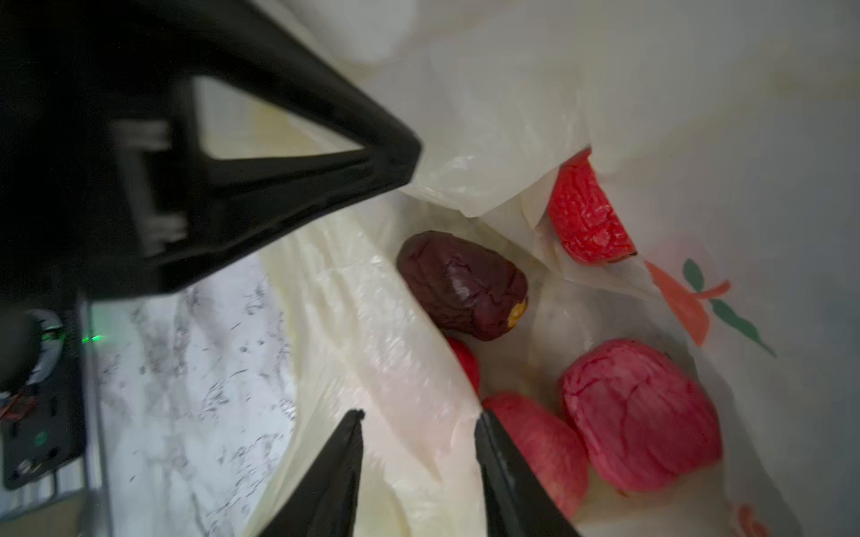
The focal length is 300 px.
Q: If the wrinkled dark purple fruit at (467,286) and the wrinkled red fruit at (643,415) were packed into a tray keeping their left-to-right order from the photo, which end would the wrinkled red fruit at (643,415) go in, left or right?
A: right
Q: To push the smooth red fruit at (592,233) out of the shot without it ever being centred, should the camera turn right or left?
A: left
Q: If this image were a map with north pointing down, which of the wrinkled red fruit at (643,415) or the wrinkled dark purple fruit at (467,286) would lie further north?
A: the wrinkled red fruit
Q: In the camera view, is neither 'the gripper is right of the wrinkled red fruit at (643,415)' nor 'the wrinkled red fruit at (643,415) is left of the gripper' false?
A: no
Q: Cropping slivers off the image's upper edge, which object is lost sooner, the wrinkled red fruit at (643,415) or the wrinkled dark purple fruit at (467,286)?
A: the wrinkled dark purple fruit
